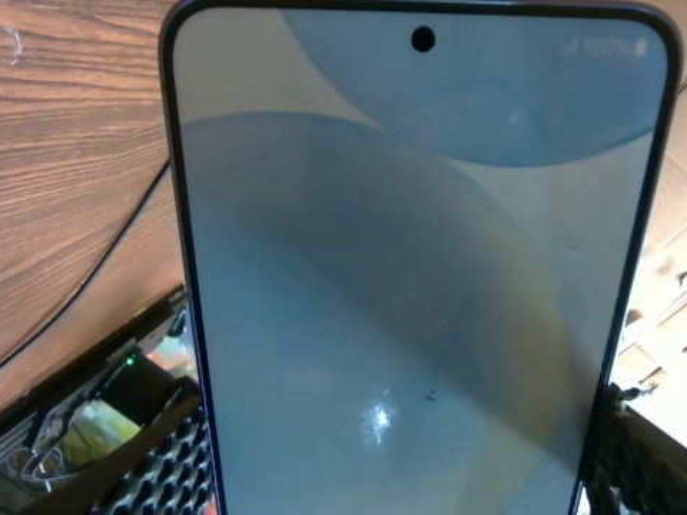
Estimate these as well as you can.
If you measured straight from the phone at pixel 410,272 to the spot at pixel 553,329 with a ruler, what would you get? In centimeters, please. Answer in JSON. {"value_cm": 2.8}
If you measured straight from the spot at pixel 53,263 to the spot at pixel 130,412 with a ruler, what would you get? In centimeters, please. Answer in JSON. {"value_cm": 22.7}
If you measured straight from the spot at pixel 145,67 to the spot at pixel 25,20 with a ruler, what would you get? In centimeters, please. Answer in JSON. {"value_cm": 8.7}
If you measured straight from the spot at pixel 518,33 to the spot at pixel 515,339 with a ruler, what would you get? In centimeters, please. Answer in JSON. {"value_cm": 5.0}
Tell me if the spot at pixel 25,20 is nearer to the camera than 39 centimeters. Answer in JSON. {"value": true}
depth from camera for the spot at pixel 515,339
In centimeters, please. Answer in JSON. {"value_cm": 8.1}
